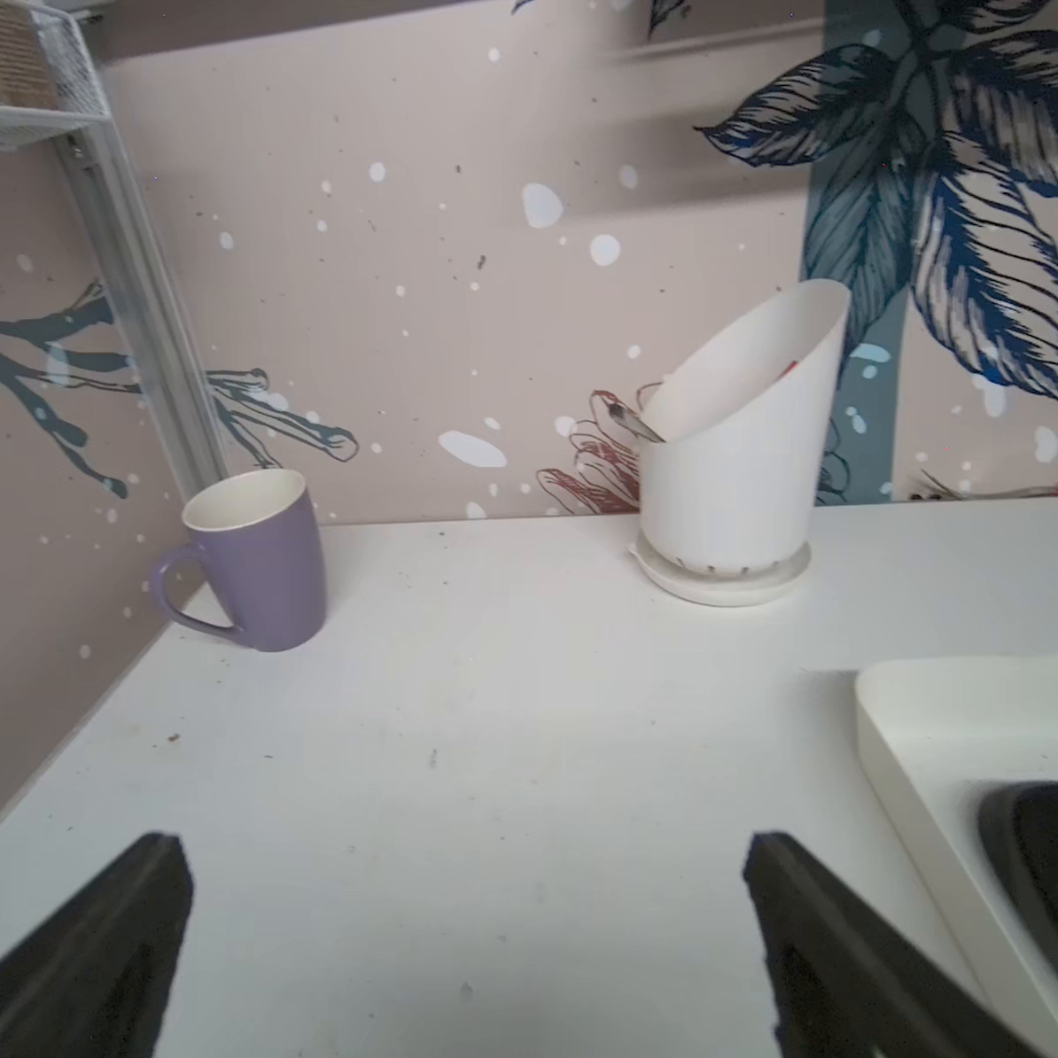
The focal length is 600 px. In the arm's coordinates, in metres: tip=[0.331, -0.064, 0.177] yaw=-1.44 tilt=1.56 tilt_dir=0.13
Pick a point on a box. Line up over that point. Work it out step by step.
Box: at (920, 701)
Going straight down, the gripper lands: below the image
Error right in the image ≈ 0.206 m
Error up in the image ≈ 0.161 m
Image right, in the arm's axes = (cos(yaw), sin(yaw)) = (cos(-1.44), sin(-1.44)) = (0.130, -0.991)
Image up, in the arm's axes = (-sin(yaw), cos(yaw)) = (0.991, 0.130)
Move = error right × image right + error up × image up = 0.206 × (0.130, -0.991) + 0.161 × (0.991, 0.130) = (0.186, -0.183) m
Goal = tip + move = (0.331, -0.064) + (0.186, -0.183) = (0.517, -0.247) m
Length of the move = √(0.186² + (-0.183)²) = 0.261 m
Lined up before moving (within 0.02 m)? 0.261 ≥ 0.02, so no
